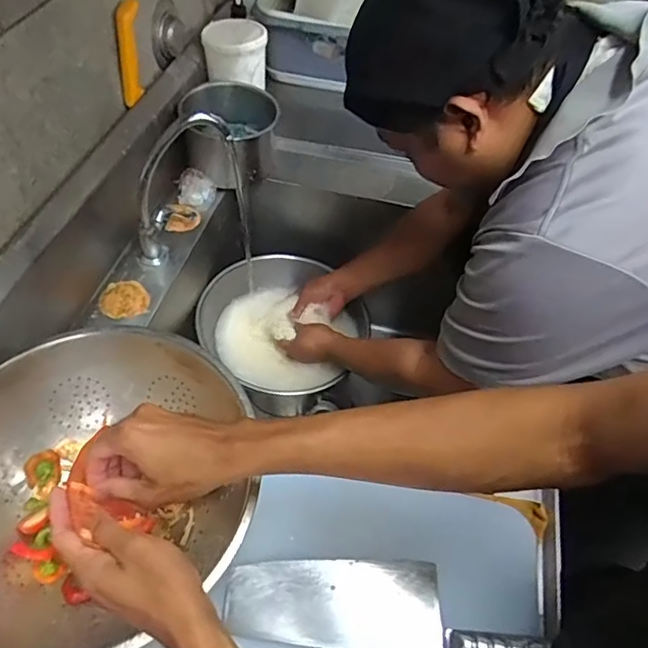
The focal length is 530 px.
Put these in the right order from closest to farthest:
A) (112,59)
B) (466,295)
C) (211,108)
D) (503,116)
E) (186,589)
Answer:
(186,589), (503,116), (466,295), (112,59), (211,108)

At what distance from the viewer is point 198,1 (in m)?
1.042

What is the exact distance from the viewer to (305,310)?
0.977 meters

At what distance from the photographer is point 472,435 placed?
1.283 feet

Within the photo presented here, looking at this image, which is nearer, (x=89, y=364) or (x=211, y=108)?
(x=89, y=364)

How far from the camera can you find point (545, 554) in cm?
58.5

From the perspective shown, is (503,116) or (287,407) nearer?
(503,116)

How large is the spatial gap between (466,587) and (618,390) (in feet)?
0.996

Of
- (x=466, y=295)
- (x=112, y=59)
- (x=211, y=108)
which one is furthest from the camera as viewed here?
(x=211, y=108)

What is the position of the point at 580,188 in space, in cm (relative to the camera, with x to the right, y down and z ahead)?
(21.6, -11.4, 46.0)

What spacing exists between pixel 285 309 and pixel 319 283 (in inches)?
3.40

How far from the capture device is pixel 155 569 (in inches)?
14.13

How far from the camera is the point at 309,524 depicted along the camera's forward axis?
0.571 metres

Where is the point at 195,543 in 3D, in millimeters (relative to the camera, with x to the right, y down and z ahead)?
(-139, 236, 557)

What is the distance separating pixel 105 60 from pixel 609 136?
0.668m

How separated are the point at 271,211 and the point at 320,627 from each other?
74.2 centimetres

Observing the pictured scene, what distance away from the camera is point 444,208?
866mm

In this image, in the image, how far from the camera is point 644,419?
340 mm

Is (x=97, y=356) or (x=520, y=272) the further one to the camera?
(x=97, y=356)

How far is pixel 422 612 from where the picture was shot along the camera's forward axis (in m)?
0.522

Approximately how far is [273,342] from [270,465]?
0.583 m

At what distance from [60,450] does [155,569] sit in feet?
1.001

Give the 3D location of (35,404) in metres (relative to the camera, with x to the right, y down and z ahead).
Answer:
(-0.333, 0.094, 0.587)
